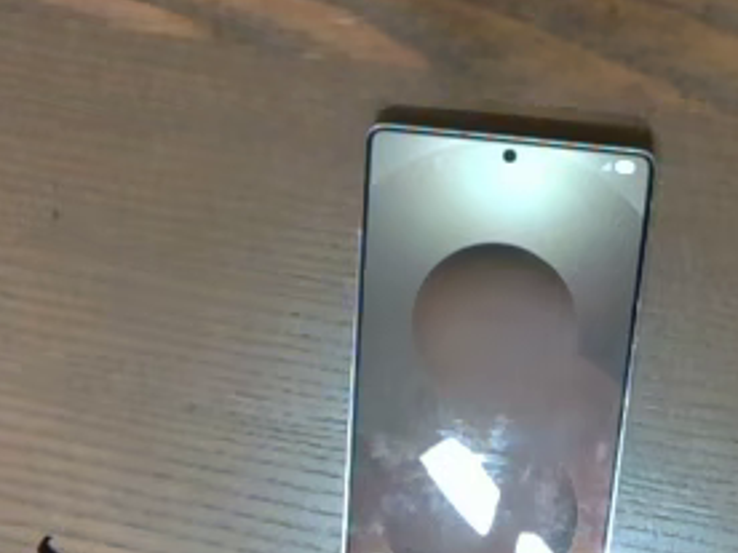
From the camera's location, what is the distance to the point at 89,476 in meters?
0.278

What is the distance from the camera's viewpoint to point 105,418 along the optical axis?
27.3cm

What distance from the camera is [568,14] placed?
0.745 feet

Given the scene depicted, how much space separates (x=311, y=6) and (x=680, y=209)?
11.3cm

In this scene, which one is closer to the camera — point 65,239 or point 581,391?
point 581,391

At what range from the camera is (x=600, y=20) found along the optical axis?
225mm

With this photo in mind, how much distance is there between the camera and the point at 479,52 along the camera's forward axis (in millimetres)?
234

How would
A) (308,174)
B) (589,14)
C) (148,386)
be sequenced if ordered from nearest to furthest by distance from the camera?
(589,14) < (308,174) < (148,386)

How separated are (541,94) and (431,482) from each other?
0.111m

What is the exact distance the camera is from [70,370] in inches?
10.74

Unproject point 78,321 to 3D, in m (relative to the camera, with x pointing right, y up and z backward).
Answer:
(-0.081, -0.014, -0.270)

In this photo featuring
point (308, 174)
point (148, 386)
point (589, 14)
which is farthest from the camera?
point (148, 386)

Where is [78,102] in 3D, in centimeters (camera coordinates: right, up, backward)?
(-7.7, 4.7, -25.9)

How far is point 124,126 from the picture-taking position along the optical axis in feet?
0.845

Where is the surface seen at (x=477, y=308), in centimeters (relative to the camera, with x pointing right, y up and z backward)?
(3.0, -0.9, -23.6)

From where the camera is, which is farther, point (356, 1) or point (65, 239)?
point (65, 239)

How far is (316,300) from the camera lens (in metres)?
0.254

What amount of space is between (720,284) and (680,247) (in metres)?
0.016

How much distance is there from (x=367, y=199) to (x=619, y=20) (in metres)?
0.082

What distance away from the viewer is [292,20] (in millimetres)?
243

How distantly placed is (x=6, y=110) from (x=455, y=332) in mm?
138

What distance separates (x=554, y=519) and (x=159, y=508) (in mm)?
119
